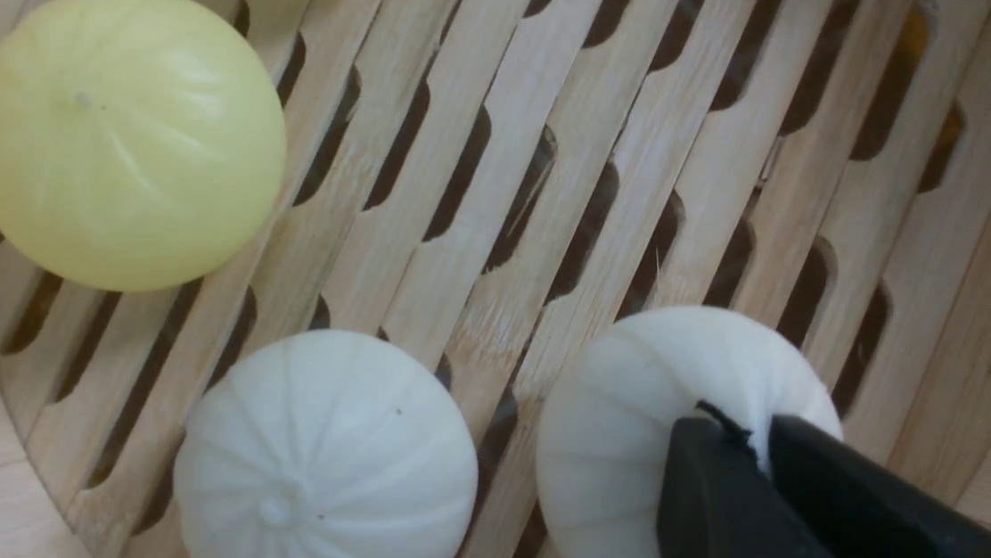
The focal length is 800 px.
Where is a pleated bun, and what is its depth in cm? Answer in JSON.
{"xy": [617, 447], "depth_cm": 12.6}
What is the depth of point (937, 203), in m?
0.157
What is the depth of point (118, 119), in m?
0.134
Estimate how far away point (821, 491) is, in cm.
9.7
